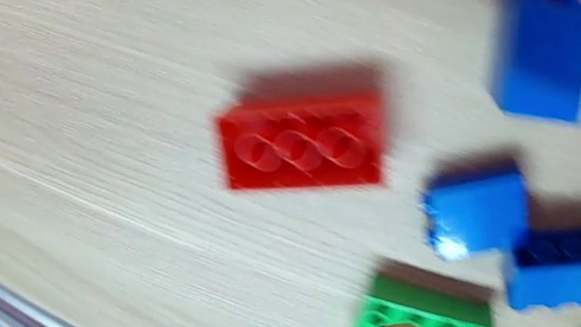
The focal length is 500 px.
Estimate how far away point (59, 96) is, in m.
0.241
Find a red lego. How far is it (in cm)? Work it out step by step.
Pixel: (302, 141)
Opposite edges: (220, 150), (385, 133)
Apparent size = √((385 - 220)² + (150 - 133)²) = 166 px
Physical size ≈ 6.3 cm
Depth = focal length · physical size / apparent size = 500 · 6.3 / 166 = 19.0 cm
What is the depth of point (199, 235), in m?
0.234
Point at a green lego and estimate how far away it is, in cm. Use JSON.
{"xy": [420, 309], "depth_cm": 18.8}
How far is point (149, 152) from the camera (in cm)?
23.1
